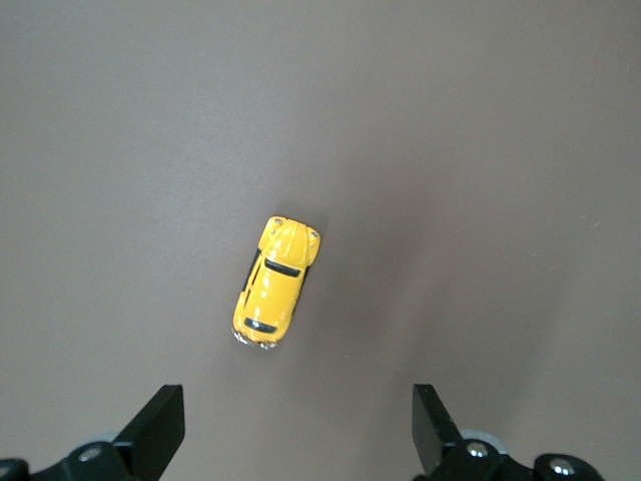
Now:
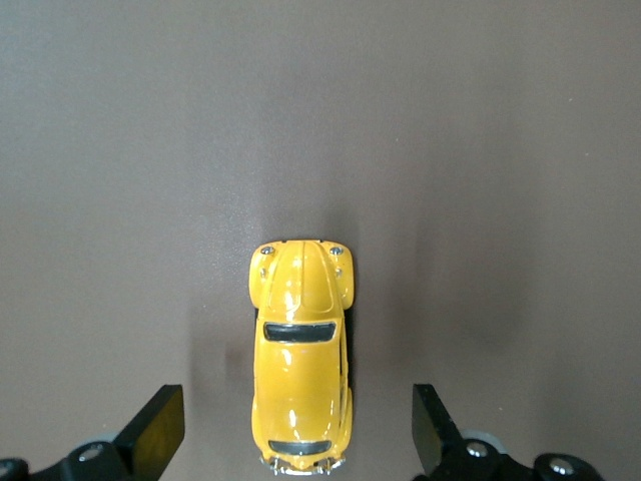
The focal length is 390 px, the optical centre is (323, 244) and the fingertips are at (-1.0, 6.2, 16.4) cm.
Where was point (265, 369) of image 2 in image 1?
[256, 280]
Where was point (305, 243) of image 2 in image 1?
[299, 224]
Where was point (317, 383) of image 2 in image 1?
[280, 298]
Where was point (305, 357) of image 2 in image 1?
[279, 282]
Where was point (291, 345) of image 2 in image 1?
[275, 273]
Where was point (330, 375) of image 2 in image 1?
[288, 296]
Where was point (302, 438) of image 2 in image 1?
[262, 320]
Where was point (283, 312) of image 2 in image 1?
[276, 255]
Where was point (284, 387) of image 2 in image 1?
[262, 293]
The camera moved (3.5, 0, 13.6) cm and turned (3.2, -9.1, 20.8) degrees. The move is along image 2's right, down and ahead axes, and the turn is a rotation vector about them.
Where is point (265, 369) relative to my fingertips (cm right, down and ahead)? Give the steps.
Same point in image 1: (256, 280)
Lens distortion: small
Without the rotation = (256, 280) rotated by (-3.2, 9.1, -20.8) degrees = (338, 311)
Disparity in x = 338 − 265 = 73 px
Pixels from centre = 338 − 323 = 15 px
Depth = (focal length × move right − pixels from centre × move ahead) / disparity = (390 × 3.5 − 15 × 13.6) / 73 = (1365 − 204) / 73 = 1161 / 73 = 15.9 cm
Right of the camera = (x − centre x) × depth / focal length = (265 − 323) × 15.9 / 390 = -2.4 cm
Down from the camera = (y − centre y) × depth / focal length = (369 − 244) × 15.9 / 390 = 5.1 cm
Offset = (right, down, depth) − fingertips = (-2.4, 5.1, 15.9) − (-1.0, 6.2, 16.4) = (-1.4, -1.1, -0.5) cm
Between the fingers? maybe
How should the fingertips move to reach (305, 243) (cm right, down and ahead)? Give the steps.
Same point in image 1: (299, 224)
Lens distortion: small
Without the rotation = (299, 224) rotated by (-3.2, 9.1, -20.8) degrees = (358, 244)
Disparity in x = 358 − 305 = 53 px
Pixels from centre = 358 − 323 = 35 px
Depth = (focal length × move right − pixels from centre × move ahead) / disparity = (390 × 3.5 − 35 × 13.6) / 53 = (1365 − 476) / 53 = 889 / 53 = 16.8 cm
Right of the camera = (x − centre x) × depth / focal length = (305 − 323) × 16.8 / 390 = -0.8 cm
Down from the camera = (y − centre y) × depth / focal length = (243 − 244) × 16.8 / 390 = 0.0 cm
Offset = (right, down, depth) − fingertips = (-0.8, 0.0, 16.8) − (-1.0, 6.2, 16.4) = (0.2, -6.2, 0.4) cm
Between the fingers? no
